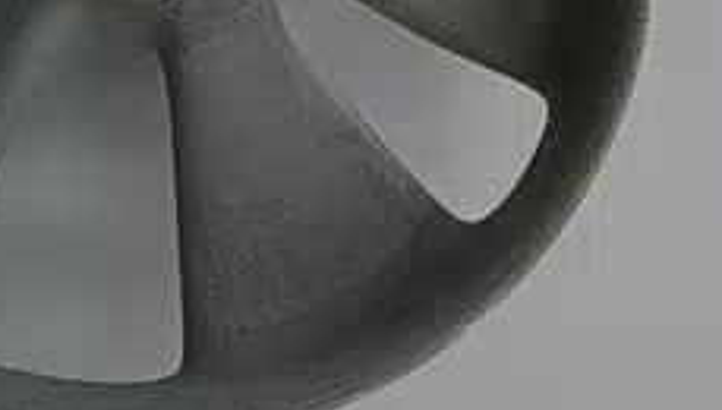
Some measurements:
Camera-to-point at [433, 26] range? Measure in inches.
8.7 inches
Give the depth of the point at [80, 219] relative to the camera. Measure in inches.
10.6 inches
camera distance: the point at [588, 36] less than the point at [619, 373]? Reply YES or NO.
YES
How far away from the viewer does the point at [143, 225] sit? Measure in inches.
10.7 inches
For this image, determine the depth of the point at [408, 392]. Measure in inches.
11.2 inches
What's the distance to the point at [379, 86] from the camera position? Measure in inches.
11.2 inches
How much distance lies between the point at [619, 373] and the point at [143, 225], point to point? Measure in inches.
8.2 inches
